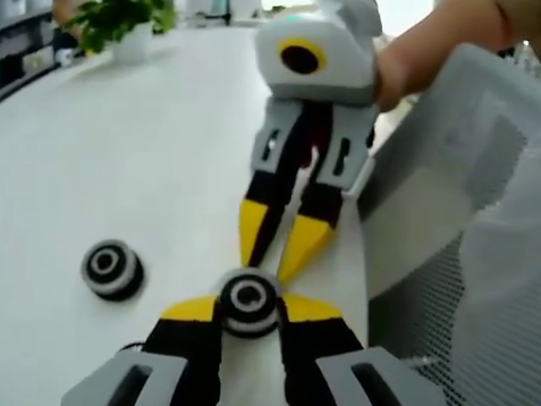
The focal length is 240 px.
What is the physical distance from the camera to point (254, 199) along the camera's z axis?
6.24 inches

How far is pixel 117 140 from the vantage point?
25.7 centimetres

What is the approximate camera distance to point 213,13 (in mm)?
1442

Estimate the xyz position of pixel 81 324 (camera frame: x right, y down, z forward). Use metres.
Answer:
(-0.122, 0.086, 0.109)

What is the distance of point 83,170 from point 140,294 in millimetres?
173

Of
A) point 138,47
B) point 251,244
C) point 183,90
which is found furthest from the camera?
point 138,47

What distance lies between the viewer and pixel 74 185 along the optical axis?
0.634 feet

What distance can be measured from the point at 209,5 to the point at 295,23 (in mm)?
4824

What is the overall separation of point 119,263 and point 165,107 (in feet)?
0.94

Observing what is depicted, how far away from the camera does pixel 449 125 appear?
0.16m

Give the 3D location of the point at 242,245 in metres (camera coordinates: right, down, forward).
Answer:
(-0.018, 0.028, 0.155)

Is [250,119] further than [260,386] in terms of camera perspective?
Yes

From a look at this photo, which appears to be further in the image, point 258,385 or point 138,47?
point 138,47

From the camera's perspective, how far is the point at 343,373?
51 mm

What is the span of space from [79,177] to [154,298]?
0.17 m

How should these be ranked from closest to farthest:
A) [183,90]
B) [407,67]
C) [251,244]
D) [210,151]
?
[251,244], [407,67], [210,151], [183,90]

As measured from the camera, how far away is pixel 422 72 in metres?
0.19

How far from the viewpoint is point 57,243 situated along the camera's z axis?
145 mm

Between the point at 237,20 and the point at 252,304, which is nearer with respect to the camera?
the point at 252,304

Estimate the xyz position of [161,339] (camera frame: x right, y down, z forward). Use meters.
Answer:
(-0.034, 0.046, 0.065)

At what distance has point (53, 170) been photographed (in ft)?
0.67

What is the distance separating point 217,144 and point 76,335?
235 mm

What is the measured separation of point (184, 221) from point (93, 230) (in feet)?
0.27
